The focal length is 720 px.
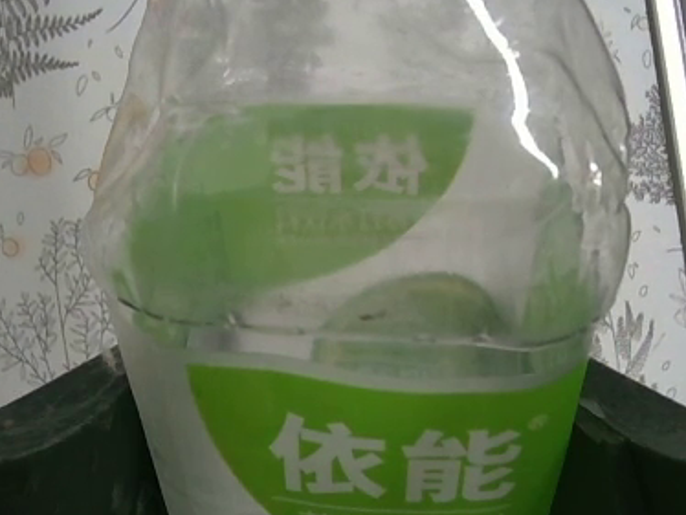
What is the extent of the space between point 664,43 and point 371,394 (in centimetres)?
31.0

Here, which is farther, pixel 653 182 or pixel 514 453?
pixel 653 182

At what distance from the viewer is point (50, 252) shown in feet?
1.11

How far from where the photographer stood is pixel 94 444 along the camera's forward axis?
79 mm

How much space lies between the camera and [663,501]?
65 mm

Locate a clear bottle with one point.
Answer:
(353, 250)

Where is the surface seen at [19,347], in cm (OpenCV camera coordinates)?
(-15.2, 4.2, 34.0)

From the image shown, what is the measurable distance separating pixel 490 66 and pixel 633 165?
82 mm

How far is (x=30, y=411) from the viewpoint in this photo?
8.3 cm

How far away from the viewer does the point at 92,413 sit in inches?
3.19

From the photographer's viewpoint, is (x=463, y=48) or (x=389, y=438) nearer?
(x=389, y=438)

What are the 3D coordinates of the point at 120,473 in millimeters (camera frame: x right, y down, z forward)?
(-26, 25, 86)

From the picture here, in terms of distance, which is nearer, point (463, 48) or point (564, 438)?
point (564, 438)

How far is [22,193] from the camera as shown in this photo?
33.8 cm

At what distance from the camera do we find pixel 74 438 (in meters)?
0.07

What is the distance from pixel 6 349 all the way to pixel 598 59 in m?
0.30

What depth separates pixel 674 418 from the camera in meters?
0.08

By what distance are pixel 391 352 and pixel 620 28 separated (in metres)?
0.30
